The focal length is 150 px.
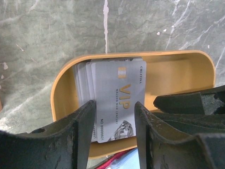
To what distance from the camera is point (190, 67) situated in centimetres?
20.8

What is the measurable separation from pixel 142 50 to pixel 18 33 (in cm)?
13.4

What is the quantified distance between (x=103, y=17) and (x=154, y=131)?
0.138m

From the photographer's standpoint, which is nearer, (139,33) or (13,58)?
(13,58)

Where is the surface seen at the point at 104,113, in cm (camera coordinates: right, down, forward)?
(-0.8, 2.9, 15.6)

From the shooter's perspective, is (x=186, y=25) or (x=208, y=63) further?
(x=186, y=25)

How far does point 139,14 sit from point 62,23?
0.088m

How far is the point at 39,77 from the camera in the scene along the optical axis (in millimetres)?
162

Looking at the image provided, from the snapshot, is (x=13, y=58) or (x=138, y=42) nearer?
(x=13, y=58)

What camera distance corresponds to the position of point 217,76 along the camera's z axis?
243 mm

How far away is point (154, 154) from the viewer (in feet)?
0.206

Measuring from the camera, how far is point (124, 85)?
15.5 centimetres

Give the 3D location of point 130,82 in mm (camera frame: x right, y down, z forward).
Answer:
(19, -2, 157)

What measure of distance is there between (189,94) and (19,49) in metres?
0.178

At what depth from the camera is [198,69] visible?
0.198 meters

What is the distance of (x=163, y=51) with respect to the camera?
157mm

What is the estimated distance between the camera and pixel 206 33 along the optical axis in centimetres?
21.6
